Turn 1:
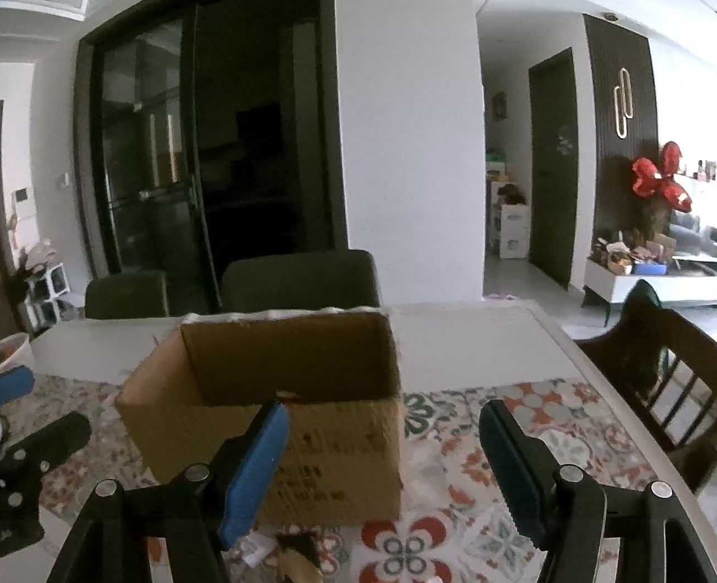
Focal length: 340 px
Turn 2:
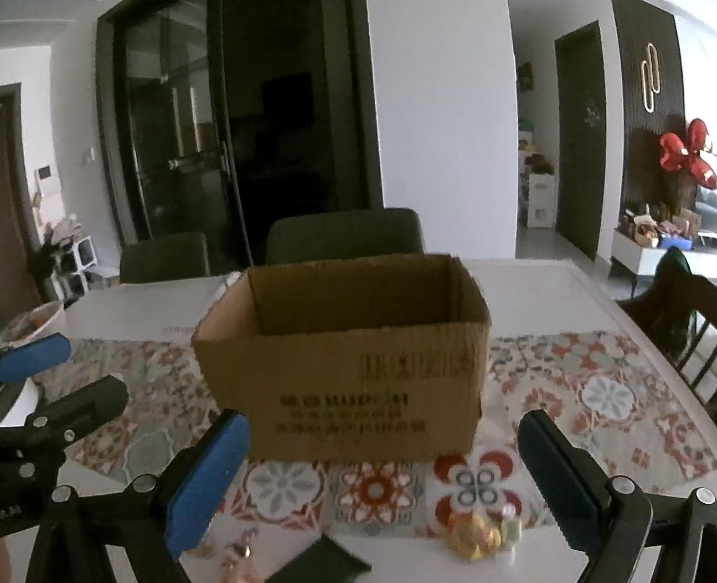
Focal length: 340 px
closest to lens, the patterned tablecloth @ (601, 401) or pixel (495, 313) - The patterned tablecloth @ (601, 401)
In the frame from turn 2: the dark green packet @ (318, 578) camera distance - 18 cm
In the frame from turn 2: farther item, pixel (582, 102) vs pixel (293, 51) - Pixel (582, 102)
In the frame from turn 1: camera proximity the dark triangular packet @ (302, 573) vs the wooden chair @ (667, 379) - The dark triangular packet
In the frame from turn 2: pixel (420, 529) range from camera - 22 cm
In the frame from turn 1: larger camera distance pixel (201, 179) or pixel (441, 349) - Pixel (201, 179)
